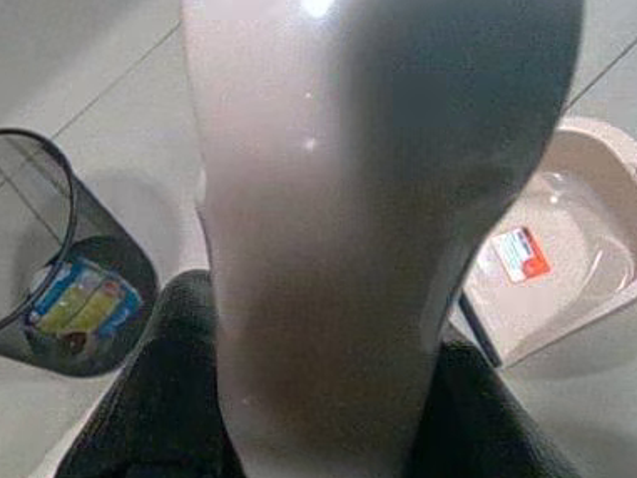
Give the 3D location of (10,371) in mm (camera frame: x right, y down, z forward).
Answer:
(-392, 170, 831)

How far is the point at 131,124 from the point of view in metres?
0.948

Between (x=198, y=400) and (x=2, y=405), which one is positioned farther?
(x=2, y=405)

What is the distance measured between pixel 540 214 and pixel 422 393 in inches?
29.52

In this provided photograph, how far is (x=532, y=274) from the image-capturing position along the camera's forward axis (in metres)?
0.751

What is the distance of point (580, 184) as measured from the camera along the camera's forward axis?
2.564 feet

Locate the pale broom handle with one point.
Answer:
[351,194]

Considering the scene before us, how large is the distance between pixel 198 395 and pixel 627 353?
0.726 m

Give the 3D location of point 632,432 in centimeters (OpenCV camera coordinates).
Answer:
(29.6, 18.4, 68.1)

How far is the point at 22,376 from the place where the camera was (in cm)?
82.6

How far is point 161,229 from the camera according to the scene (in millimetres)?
873

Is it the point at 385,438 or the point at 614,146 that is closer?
the point at 385,438

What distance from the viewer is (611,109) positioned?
2.671ft

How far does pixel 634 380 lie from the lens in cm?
69.7

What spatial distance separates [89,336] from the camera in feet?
2.550

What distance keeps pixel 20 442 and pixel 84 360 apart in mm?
130

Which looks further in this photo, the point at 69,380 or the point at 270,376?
the point at 69,380
